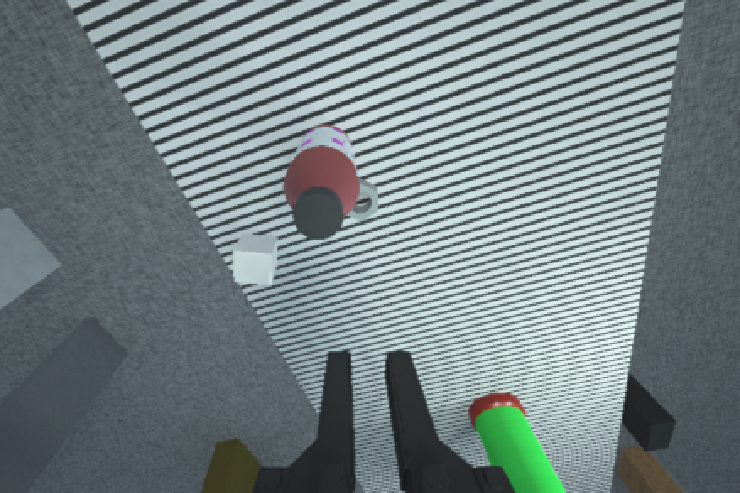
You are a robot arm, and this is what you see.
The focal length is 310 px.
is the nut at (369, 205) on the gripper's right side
Yes.
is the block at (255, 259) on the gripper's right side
No.
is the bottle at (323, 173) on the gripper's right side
No.
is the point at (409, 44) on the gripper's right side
Yes.
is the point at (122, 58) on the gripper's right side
No.
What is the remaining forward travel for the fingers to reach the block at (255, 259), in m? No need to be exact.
0.21 meters.
